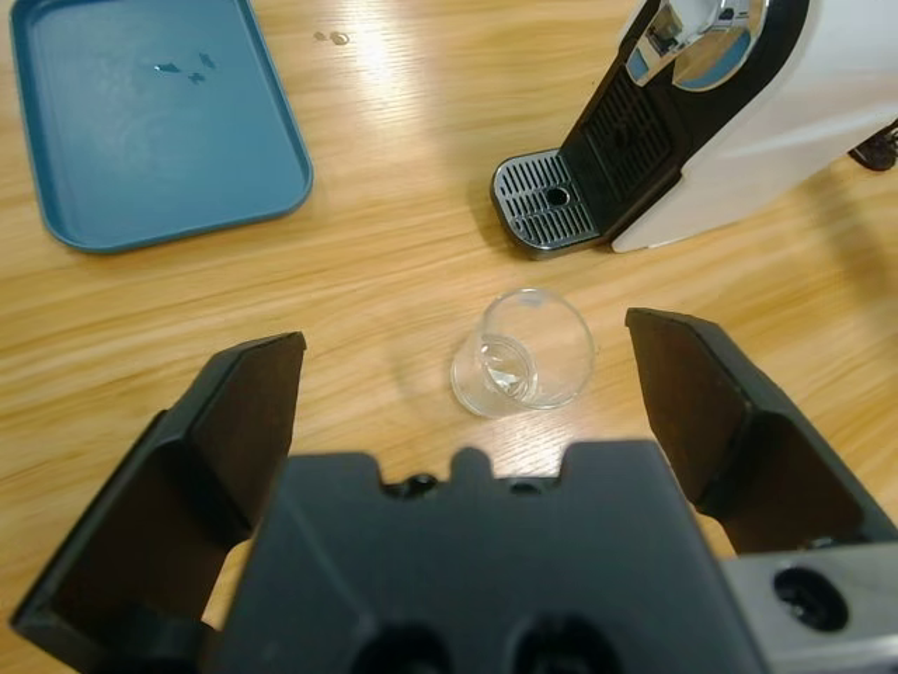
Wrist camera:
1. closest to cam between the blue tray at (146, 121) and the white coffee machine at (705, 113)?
the white coffee machine
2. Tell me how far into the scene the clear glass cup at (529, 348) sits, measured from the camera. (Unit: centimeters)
about 32.1 cm
